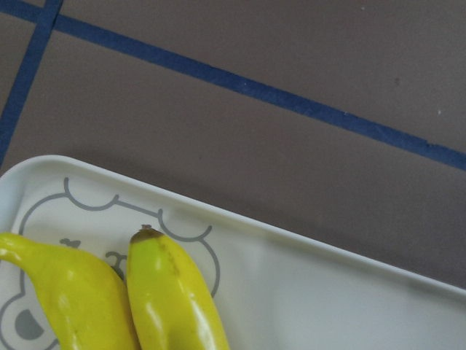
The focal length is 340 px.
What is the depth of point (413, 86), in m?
0.20
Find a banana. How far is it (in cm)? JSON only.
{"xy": [173, 310], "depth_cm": 15.5}
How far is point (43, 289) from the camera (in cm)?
16.2
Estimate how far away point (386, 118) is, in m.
0.20
